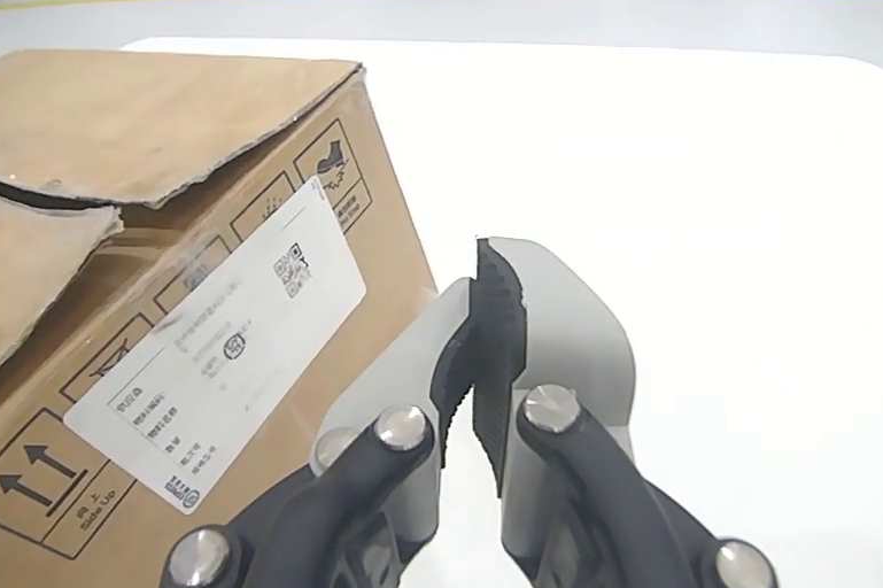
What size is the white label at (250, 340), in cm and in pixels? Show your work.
Physical size ~ 12.6 cm
Edge pixels: (124, 467), (347, 244)
Size in the image = sqrt((347 - 124)**2 + (467 - 244)**2) = 315 px
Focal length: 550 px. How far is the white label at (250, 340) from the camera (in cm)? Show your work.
Depth = focal length * physical size / size in the image = 550 * 12.6 / 315 = 22.0 cm
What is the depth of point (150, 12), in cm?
286.4
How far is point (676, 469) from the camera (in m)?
0.265
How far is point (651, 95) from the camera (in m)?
0.479
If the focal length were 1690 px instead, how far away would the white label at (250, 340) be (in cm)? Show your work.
Depth = focal length * physical size / size in the image = 1690 * 12.6 / 315 = 67.6 cm
